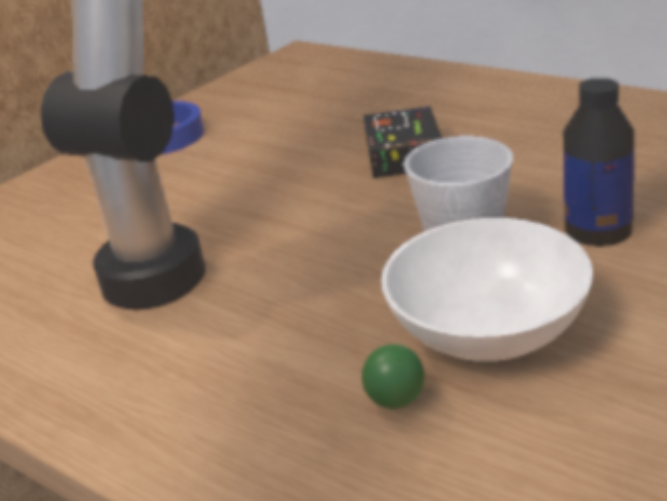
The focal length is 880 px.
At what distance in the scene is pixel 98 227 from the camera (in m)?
0.82

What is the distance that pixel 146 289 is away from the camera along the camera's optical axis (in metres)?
0.68

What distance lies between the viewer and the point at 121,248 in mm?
688

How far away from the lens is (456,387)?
568 mm

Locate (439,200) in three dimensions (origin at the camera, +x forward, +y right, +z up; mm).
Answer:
(655, 79, 37)

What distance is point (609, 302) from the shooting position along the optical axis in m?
0.62

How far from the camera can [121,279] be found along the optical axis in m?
0.68

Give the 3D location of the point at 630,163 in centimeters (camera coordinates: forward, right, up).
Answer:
(64.9, 22.6, 6.6)

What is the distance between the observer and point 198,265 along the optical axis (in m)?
0.71

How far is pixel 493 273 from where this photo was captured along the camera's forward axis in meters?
0.65

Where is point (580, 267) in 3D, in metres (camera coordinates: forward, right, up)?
(0.592, 0.169, -0.012)

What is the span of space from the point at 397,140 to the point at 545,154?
143mm

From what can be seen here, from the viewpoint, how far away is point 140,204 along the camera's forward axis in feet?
2.19
